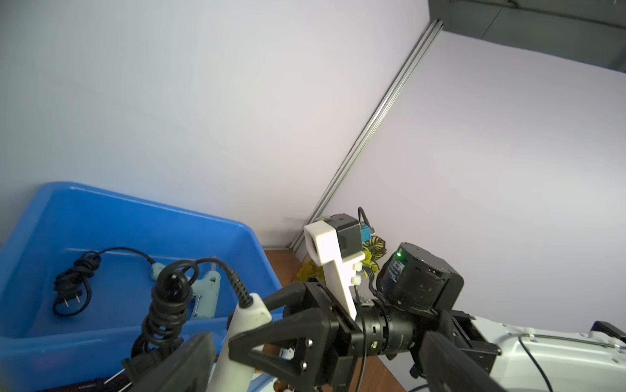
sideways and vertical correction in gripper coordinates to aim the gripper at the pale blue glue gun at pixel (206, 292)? left: 0.22 m, down: 0.26 m
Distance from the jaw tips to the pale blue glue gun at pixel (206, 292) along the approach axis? 0.28 m
